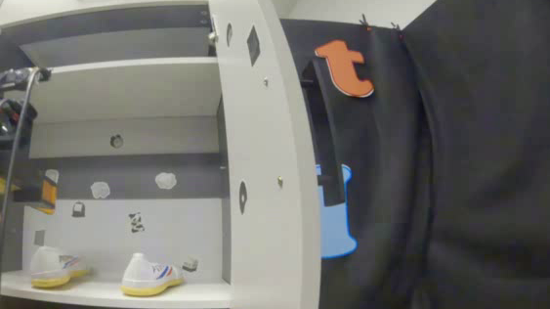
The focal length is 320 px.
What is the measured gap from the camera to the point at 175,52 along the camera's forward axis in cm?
76.9

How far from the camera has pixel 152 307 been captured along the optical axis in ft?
1.223

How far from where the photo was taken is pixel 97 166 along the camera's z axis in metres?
0.682

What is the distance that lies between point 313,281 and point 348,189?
0.881 meters

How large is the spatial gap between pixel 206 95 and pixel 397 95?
829 millimetres

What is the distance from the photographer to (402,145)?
1122 millimetres

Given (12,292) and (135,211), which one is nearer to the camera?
(12,292)

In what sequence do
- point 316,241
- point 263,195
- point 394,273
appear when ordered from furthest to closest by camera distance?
1. point 394,273
2. point 263,195
3. point 316,241

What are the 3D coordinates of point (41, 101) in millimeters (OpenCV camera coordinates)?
(-518, -161, 568)

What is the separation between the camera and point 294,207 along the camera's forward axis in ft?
0.734

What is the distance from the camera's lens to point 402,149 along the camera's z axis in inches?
44.02

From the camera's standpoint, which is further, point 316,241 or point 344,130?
point 344,130

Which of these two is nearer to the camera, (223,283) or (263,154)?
(263,154)

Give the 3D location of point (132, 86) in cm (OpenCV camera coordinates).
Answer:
(-29.1, -17.3, 60.8)

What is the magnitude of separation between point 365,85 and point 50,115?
42.98 inches

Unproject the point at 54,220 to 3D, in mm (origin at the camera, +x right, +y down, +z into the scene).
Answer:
(-525, 179, 603)

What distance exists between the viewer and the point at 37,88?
51.6cm

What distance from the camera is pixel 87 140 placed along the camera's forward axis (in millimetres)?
697

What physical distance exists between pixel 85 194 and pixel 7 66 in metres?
0.414

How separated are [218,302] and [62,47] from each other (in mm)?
746

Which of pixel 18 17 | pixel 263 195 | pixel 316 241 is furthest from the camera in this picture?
pixel 18 17

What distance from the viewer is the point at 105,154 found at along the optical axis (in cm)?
69.9

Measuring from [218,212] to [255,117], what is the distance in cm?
45.5
